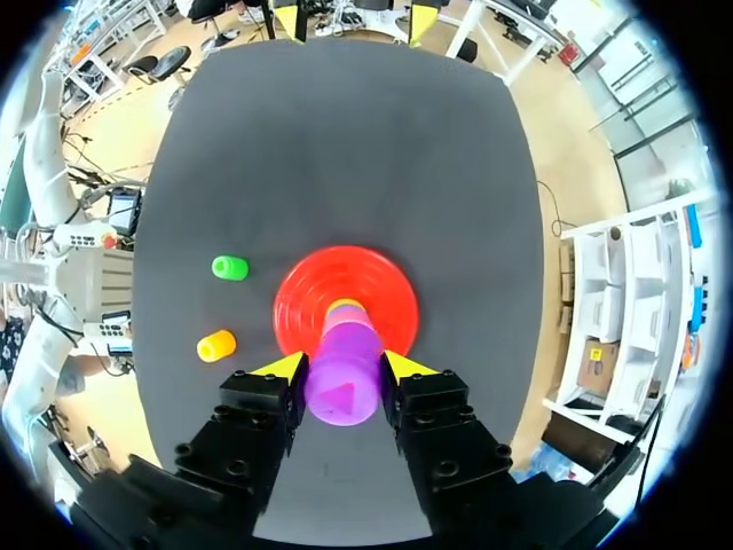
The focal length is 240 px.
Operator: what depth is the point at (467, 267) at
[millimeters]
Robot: Around 299 millimeters
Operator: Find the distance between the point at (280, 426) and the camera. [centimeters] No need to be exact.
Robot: Around 7 centimeters
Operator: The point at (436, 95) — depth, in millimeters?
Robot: Around 322 millimeters
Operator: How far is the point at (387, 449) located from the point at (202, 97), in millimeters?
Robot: Around 668 millimeters
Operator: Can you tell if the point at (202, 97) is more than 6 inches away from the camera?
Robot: Yes
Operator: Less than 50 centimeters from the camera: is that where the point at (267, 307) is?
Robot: Yes
